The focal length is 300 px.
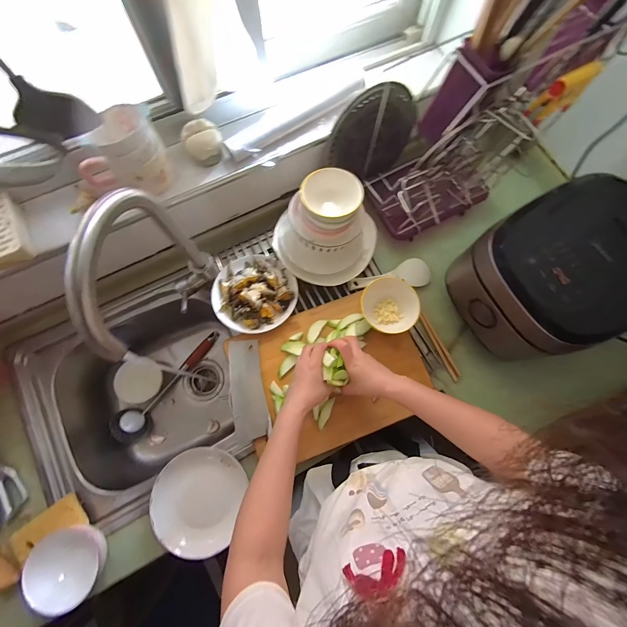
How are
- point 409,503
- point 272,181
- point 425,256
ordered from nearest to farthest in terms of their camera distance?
point 409,503 → point 272,181 → point 425,256

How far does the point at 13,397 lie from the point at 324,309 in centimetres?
66.8

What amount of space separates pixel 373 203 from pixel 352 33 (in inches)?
15.31

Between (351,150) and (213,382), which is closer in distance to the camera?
(351,150)

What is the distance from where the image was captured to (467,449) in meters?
0.427

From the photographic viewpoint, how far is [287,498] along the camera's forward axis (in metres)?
0.425

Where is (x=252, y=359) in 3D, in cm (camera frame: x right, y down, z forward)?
(-12.6, 9.6, 62.5)

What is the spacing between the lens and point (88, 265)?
0.300 m

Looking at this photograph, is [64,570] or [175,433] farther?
[175,433]

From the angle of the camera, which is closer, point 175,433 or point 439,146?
point 439,146

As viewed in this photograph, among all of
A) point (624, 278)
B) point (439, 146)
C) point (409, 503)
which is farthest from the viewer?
point (624, 278)

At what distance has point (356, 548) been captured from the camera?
28.5cm

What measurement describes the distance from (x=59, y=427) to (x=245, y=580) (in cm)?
51.9

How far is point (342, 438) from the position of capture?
2.025 ft

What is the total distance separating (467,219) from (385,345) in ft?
1.288

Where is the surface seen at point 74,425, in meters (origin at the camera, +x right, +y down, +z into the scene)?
(-0.520, 0.244, 0.656)

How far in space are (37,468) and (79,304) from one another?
505 mm

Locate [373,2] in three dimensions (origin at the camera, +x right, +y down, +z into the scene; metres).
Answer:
(0.126, -0.655, 0.634)

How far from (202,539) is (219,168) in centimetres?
69.6

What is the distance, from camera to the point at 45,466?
1.900 ft

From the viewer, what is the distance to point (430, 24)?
24.58 inches

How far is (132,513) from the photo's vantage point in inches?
23.45

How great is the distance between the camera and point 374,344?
0.633m
